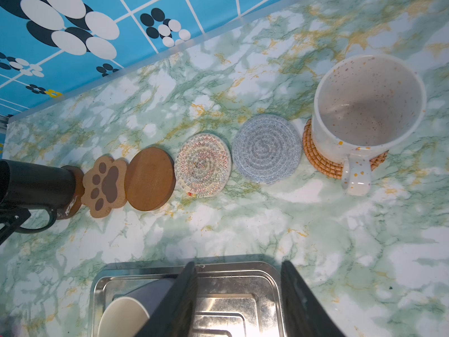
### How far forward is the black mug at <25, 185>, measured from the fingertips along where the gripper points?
roughly 213 mm

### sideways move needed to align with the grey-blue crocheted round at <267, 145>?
50 mm right

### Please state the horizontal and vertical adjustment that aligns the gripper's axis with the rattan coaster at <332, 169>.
135 mm right / 33 mm down

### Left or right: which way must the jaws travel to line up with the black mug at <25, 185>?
left

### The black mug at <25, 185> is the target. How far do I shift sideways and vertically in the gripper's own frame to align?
365 mm left / 89 mm down

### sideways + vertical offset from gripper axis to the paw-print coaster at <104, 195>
260 mm left / 131 mm down

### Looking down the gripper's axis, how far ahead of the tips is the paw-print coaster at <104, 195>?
roughly 245 mm

